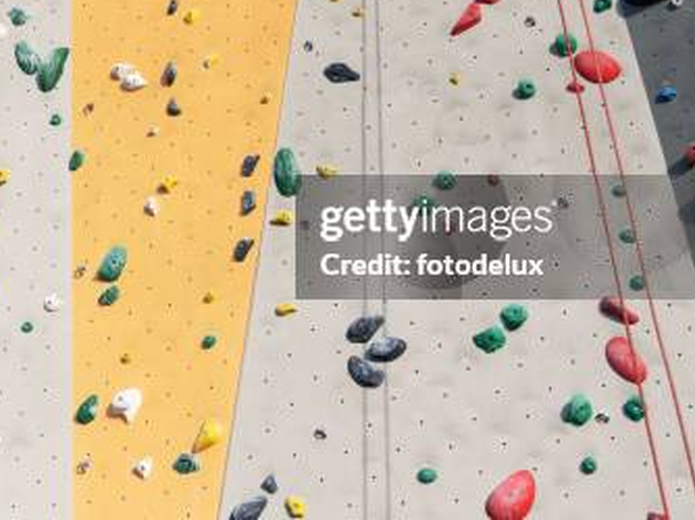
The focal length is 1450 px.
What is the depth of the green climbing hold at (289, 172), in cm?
598.0
